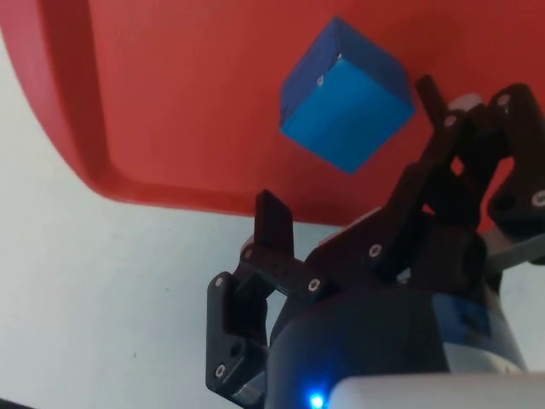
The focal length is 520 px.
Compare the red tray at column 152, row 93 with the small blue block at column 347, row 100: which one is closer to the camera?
the small blue block

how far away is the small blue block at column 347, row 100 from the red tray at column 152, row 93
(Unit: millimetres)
approx. 121 mm

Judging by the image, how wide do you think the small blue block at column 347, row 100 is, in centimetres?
approx. 6.4 cm

